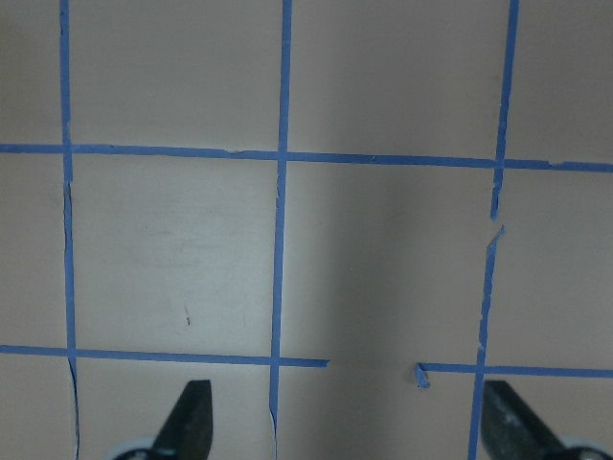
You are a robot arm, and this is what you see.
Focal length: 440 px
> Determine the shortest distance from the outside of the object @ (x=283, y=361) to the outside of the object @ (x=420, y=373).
About 10 cm
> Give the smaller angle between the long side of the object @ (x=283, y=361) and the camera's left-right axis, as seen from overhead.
About 0 degrees
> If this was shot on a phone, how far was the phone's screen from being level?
About 7 degrees
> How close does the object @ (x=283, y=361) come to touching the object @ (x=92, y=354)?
About 1 cm
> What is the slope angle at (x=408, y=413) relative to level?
About 0 degrees
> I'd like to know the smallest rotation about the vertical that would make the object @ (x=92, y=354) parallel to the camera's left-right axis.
About 2 degrees
